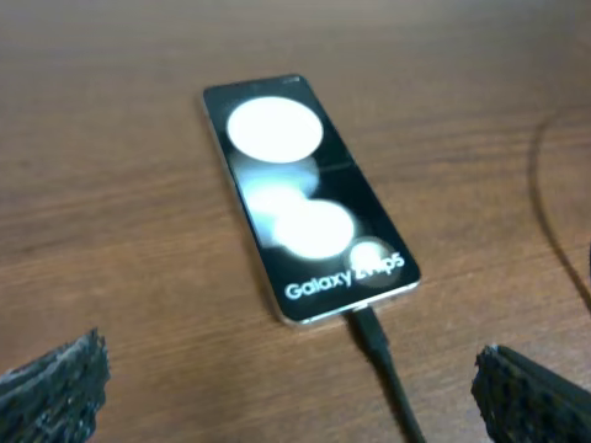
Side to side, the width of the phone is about 6.9 centimeters.
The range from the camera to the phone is 18.8 centimeters.
